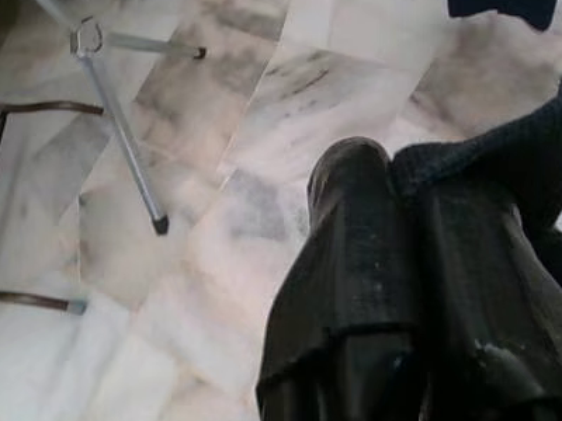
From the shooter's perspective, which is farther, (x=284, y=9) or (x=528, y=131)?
(x=284, y=9)

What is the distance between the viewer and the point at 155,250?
3.561 feet

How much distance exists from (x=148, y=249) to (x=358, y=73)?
0.520 m

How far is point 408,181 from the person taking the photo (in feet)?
0.239

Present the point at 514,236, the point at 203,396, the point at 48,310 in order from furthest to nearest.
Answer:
1. the point at 48,310
2. the point at 203,396
3. the point at 514,236

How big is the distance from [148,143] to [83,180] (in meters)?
0.160

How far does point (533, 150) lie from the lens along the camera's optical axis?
76 mm

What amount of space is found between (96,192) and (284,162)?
41.8 centimetres

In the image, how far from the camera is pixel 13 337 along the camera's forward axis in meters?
1.124

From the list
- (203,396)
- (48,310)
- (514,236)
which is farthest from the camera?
(48,310)

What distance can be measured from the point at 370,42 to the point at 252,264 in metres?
0.494

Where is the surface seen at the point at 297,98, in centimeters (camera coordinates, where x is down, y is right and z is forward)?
(-21.9, 3.3, 111.6)

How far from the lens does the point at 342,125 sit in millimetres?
1047

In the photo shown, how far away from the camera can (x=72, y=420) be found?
99.8 cm

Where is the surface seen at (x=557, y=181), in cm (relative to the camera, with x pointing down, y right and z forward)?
(-0.4, 4.0, 8.0)

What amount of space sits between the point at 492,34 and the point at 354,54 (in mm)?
263

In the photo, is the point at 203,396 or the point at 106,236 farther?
the point at 106,236

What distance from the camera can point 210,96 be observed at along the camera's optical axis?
1.211 meters

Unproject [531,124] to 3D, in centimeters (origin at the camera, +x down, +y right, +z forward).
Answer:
(-1.2, 3.4, 7.5)

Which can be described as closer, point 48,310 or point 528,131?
point 528,131

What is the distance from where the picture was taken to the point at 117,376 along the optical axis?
100.1cm

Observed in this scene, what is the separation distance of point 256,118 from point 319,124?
13.8 centimetres

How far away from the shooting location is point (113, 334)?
104.1cm
